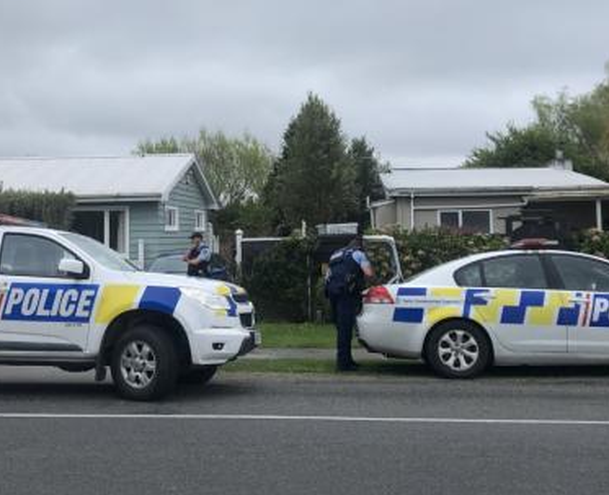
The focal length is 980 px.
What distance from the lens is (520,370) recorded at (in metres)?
12.8

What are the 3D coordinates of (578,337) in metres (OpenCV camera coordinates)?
(3.18, 1.03, 11.77)

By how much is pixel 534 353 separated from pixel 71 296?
543 centimetres

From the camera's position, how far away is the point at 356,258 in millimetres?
12625

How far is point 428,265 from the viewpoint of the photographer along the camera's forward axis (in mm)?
17191

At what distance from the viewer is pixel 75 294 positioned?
10.0 metres

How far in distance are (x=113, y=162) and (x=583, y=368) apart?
1773 centimetres

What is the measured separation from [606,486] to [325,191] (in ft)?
94.4

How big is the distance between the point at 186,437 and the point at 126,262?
132 inches

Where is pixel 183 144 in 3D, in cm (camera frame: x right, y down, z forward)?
(-703, -598, 5681)

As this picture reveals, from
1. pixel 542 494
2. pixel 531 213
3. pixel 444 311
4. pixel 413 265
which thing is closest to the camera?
pixel 542 494

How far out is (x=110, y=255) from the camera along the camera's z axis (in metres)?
10.8

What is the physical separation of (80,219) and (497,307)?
15.1 m

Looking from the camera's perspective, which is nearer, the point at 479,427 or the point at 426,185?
the point at 479,427

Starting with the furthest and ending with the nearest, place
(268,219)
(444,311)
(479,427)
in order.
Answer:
(268,219) > (444,311) > (479,427)

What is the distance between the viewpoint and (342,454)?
7.42m

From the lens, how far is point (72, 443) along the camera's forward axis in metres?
7.78

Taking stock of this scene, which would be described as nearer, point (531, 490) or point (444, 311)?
point (531, 490)

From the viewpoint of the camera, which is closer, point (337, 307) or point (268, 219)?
point (337, 307)

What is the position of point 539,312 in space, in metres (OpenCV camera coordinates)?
(2.74, 0.75, 11.78)

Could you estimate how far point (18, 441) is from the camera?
787cm

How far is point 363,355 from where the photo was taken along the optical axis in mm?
14265

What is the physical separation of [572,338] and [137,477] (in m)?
6.64
